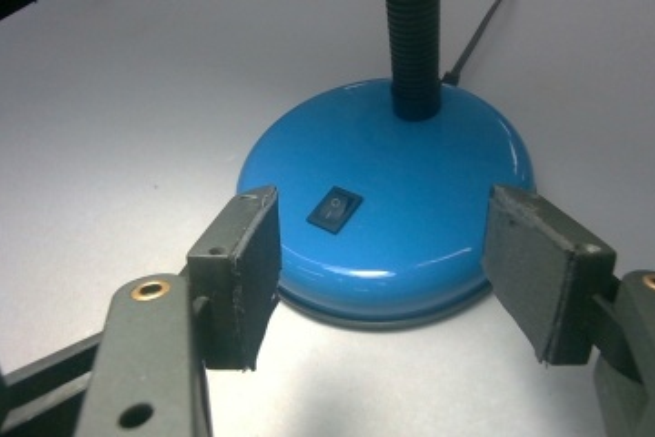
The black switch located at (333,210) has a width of 0.019 m.
